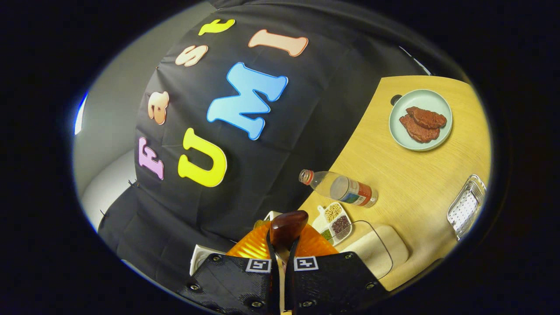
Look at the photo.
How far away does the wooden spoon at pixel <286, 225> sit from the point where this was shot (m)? 0.086
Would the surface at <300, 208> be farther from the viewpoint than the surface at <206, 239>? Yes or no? no
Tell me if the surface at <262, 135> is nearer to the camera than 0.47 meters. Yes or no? no
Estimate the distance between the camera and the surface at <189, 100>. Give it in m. 0.554
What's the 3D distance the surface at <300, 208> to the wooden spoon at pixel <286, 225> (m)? 0.575
